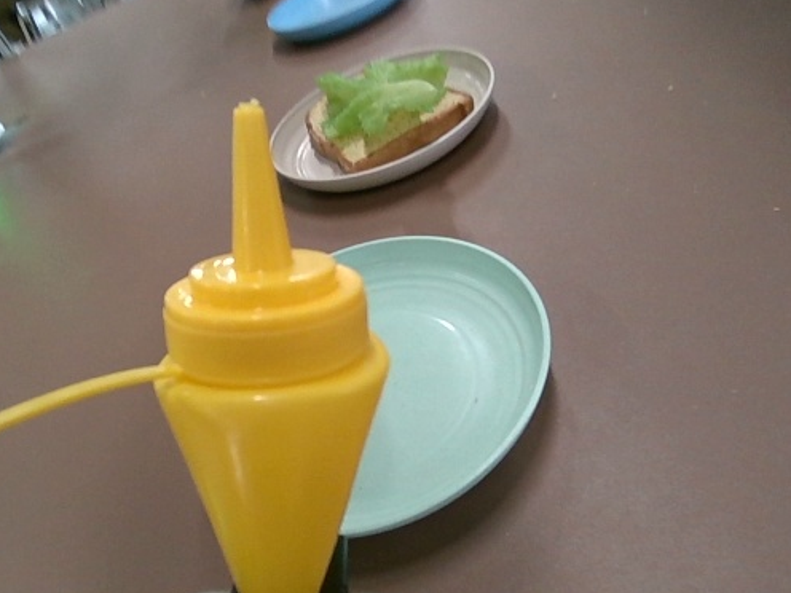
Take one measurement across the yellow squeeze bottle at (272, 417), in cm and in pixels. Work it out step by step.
Actual span ≈ 3.7 cm
Endpoints: (156, 390), (366, 439)
Span in the image = √((366 - 156)² + (439 - 390)²) = 216 px
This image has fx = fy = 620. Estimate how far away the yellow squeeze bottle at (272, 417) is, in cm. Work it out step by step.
Distance = focal length · actual span / span in the image = 620 · 3.7 / 216 = 10.6 cm
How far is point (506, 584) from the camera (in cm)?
24.3
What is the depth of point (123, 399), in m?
0.408
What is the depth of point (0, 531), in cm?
36.3
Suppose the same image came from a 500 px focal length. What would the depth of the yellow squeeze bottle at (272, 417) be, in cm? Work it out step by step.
Distance = focal length · actual span / span in the image = 500 · 3.7 / 216 = 8.6 cm
